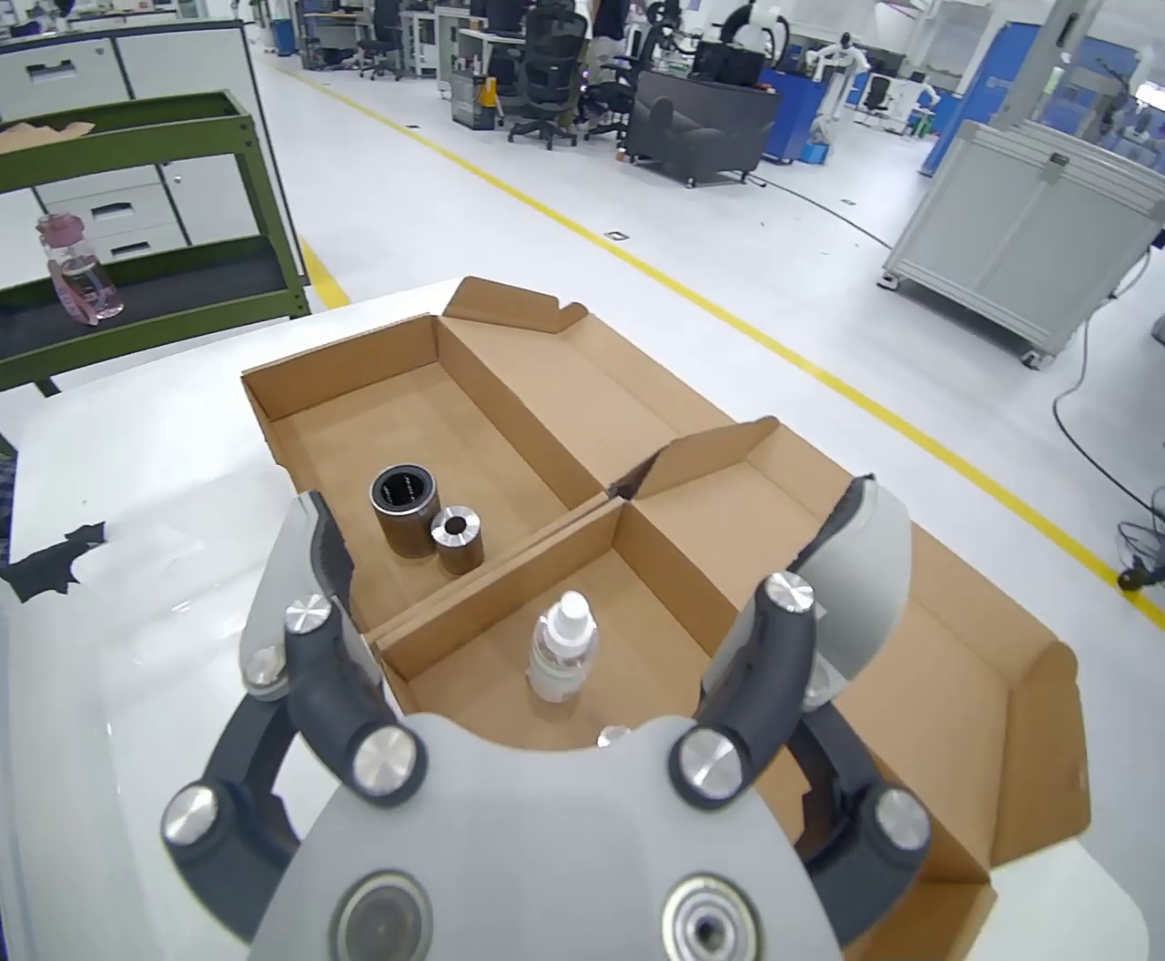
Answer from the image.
Tell me the width of the dark ringed cylinder located at (405,509) in the real world. (in centimetres) Leave out the unit.
4.6
quick check: the green cart located at (182,276) or the dark ringed cylinder located at (405,509) closer to cam?
dark ringed cylinder
Next: overall length of the dark ringed cylinder located at (405,509). (in centimetres) Leave out the unit.
8.1
How far does the green cart located at (182,276) sit from the smaller steel cylinder located at (457,539)? (in centimetres) Leave out the unit.
115.0
